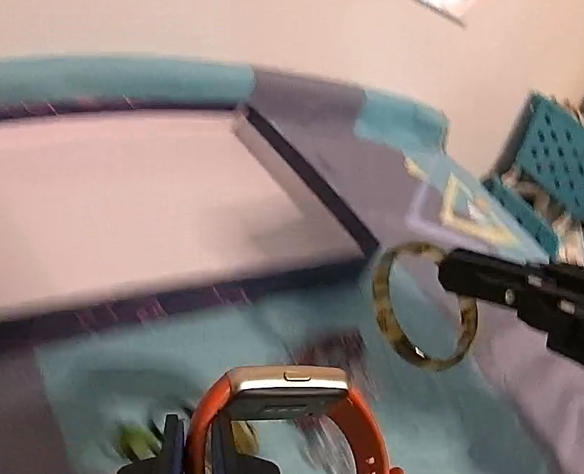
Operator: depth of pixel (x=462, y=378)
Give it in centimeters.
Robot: The depth is 26.2 cm.
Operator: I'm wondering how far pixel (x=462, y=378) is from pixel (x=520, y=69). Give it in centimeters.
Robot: About 70.9 cm, straight-line.
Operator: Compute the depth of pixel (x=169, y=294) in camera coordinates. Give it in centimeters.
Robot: About 19.1 cm.
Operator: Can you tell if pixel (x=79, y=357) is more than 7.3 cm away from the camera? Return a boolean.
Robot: true
